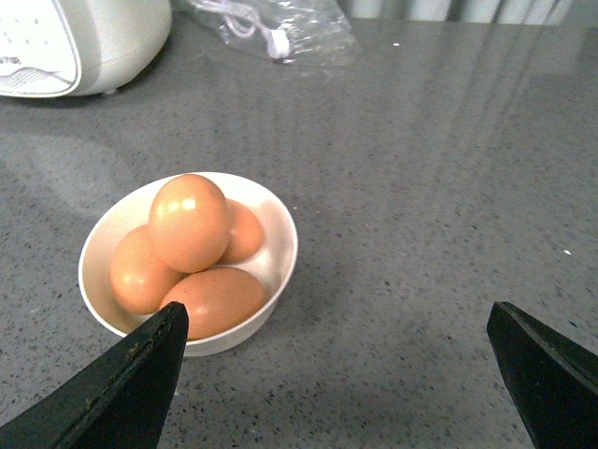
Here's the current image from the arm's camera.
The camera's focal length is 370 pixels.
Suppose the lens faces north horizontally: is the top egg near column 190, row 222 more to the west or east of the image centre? West
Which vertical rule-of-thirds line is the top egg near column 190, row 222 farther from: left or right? Right
